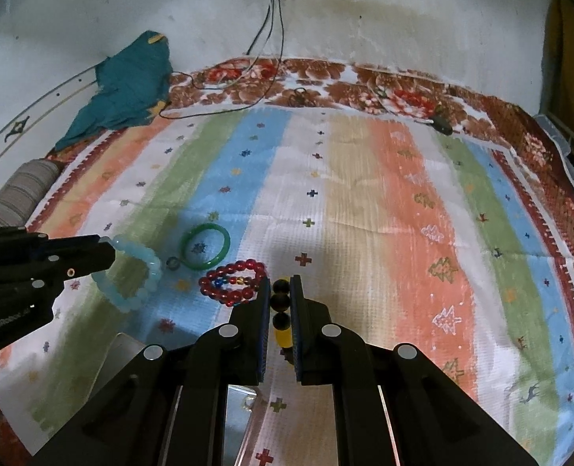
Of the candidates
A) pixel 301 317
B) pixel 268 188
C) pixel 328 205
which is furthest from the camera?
pixel 268 188

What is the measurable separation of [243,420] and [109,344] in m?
0.181

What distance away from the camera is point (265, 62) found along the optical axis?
759 millimetres

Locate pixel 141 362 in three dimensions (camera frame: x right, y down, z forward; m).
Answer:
(-0.045, 0.040, 0.057)

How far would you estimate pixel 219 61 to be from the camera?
78.7cm

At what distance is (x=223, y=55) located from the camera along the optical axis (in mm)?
767

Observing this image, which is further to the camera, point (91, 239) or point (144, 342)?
point (144, 342)

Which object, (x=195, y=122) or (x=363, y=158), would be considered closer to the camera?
(x=363, y=158)

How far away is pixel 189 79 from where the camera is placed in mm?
764

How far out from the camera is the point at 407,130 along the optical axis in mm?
523

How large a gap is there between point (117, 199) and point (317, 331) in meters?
0.460

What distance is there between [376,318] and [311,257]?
0.108m

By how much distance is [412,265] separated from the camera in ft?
0.930

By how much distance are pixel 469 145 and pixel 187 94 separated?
913 mm

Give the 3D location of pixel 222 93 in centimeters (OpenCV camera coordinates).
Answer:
(-21.0, -45.8, 68.5)

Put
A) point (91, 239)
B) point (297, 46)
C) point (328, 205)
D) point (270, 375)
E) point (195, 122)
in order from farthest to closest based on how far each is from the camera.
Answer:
point (297, 46)
point (195, 122)
point (328, 205)
point (270, 375)
point (91, 239)

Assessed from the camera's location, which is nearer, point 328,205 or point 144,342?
point 144,342

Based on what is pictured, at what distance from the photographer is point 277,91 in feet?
2.216

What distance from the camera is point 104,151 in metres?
0.525

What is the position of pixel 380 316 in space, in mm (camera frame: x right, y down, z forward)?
(104, 93, 244)

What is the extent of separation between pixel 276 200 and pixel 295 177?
64 millimetres

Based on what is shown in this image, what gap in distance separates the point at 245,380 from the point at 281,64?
95.4 cm

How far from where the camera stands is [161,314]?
0.253m
